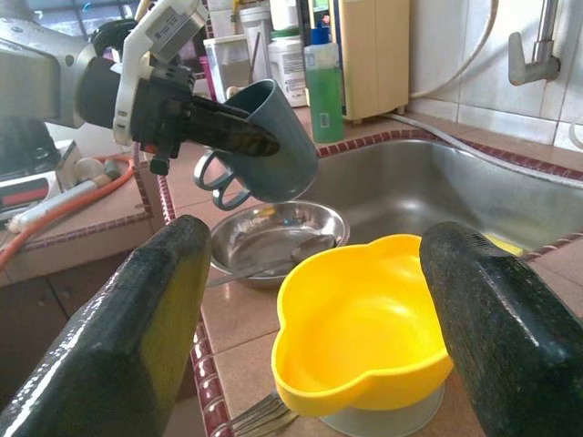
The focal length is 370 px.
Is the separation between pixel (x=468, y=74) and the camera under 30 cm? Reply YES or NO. NO
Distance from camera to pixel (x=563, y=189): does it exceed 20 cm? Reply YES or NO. YES
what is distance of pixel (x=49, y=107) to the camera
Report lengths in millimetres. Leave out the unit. 249
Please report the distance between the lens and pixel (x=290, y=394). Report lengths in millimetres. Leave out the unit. 171
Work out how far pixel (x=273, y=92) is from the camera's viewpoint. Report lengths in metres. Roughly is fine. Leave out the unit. 0.30
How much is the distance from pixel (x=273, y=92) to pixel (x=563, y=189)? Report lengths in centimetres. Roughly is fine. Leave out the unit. 40
